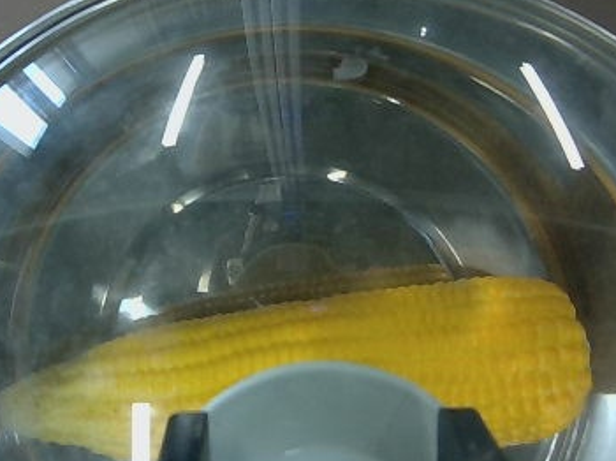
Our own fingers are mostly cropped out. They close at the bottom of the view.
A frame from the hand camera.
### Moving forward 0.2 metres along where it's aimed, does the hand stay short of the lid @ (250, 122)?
no

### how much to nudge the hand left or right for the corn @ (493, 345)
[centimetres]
Maybe 5.4 centimetres to the right.

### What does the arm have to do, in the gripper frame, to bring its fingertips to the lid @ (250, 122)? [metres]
It's 0.016 metres to the left, 0.060 metres up and 0.111 metres forward.

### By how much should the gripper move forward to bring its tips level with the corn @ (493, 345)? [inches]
Roughly 2.9 inches.

